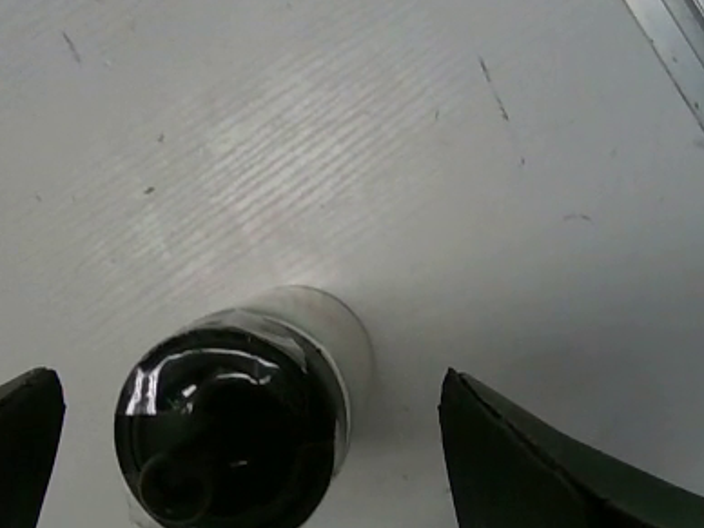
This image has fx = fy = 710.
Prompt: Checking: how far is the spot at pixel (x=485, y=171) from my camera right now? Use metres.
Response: about 0.281 m

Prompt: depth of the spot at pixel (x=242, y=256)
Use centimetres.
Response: about 29.2 cm

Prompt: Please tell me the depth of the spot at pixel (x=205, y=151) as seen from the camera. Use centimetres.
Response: about 29.1 cm

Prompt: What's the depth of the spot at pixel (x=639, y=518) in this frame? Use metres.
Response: about 0.078 m

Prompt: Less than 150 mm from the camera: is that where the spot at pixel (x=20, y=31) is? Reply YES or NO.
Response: NO

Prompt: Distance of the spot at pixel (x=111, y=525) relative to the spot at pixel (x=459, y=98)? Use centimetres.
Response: about 23.4 cm

